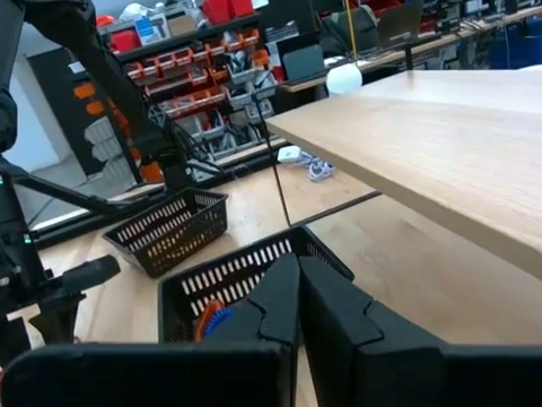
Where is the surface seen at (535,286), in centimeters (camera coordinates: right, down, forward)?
(20.8, 6.5, 29.1)

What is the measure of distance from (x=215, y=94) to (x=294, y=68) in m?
0.490

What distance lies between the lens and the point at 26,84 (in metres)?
3.468

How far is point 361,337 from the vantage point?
6.0 cm

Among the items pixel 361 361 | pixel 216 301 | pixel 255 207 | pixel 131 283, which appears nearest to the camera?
pixel 361 361

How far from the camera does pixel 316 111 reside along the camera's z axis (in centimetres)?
38.8

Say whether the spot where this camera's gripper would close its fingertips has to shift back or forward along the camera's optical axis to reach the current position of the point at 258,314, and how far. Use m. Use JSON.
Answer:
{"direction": "back", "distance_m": 0.042}

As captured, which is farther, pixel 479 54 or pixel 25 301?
pixel 479 54

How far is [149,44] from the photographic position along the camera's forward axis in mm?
2004

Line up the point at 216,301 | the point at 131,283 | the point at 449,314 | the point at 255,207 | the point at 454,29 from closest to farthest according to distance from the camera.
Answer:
the point at 449,314 → the point at 216,301 → the point at 131,283 → the point at 255,207 → the point at 454,29

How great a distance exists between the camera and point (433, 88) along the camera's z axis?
341mm

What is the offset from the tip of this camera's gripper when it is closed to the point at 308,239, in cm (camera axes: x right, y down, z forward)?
(2.8, 1.5, 23.9)

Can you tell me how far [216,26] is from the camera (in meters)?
2.003

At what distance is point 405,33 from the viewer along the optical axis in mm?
2439

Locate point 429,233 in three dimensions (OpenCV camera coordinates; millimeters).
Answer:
(166, 32, 388)

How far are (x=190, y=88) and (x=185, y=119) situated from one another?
18.1cm

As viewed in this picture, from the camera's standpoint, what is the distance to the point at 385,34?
2473mm

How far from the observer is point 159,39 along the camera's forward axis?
200.4cm

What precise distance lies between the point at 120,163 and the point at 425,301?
105.09 inches

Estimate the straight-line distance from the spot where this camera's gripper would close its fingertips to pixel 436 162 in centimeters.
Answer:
12.5

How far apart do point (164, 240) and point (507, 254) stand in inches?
15.49

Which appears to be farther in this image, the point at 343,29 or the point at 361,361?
the point at 343,29

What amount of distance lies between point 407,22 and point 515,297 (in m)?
2.579

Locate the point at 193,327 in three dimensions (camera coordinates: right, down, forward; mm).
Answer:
(-73, 117, 343)

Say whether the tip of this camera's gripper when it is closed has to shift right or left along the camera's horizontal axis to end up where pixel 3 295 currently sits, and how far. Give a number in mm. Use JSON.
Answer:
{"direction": "left", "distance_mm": 225}

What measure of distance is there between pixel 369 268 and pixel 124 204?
0.504 meters

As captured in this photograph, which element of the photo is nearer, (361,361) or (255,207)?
(361,361)
